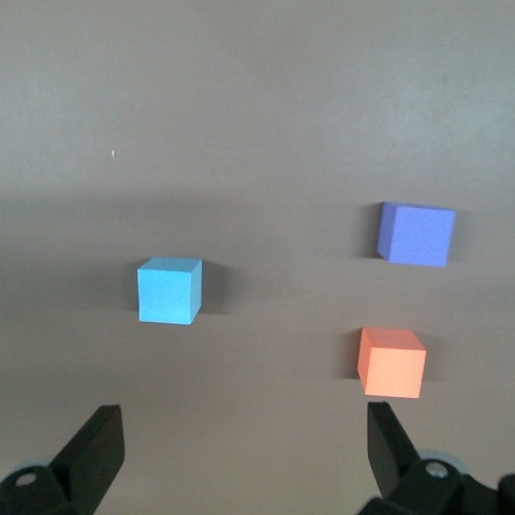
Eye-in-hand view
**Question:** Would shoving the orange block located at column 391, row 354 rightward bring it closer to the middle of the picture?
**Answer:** no

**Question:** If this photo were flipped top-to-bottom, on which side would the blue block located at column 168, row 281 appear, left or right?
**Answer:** left

